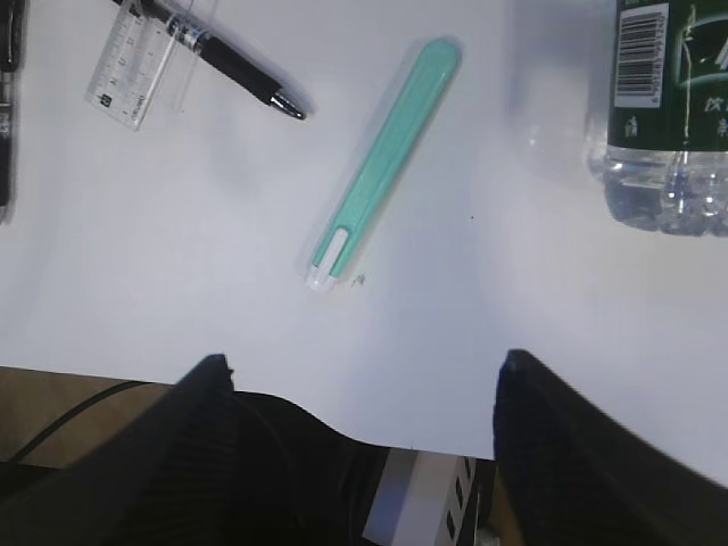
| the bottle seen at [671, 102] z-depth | 17.6 cm |
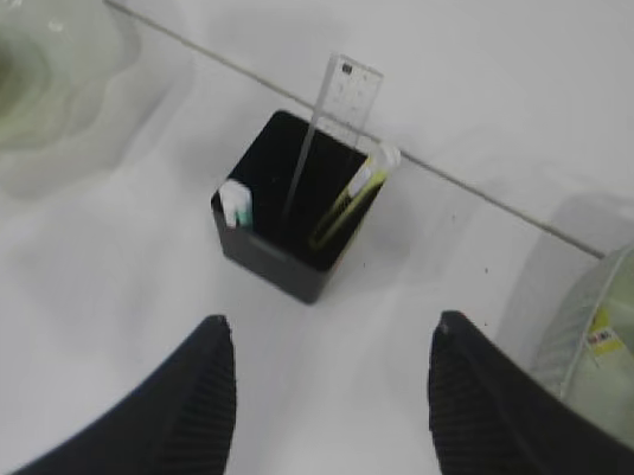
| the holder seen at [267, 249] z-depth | 32.5 cm |
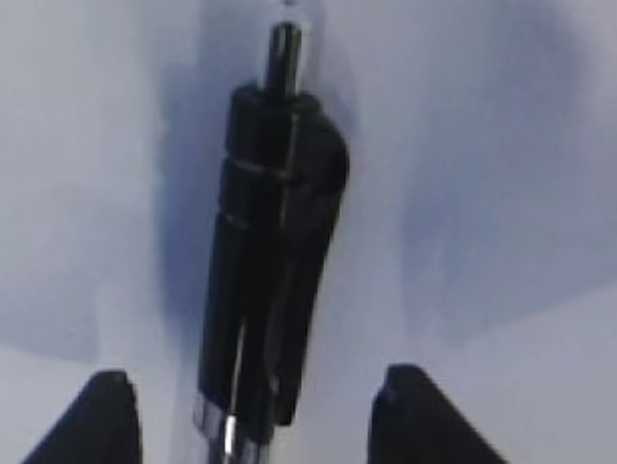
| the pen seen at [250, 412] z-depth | 13.5 cm |
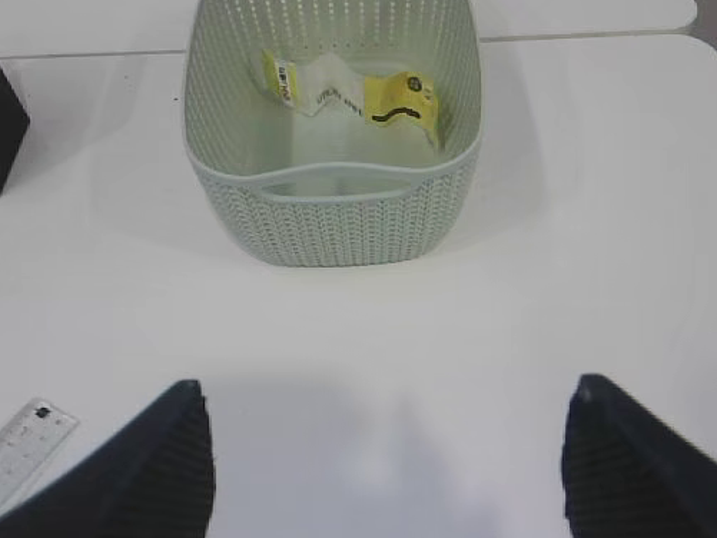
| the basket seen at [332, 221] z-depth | 35.6 cm |
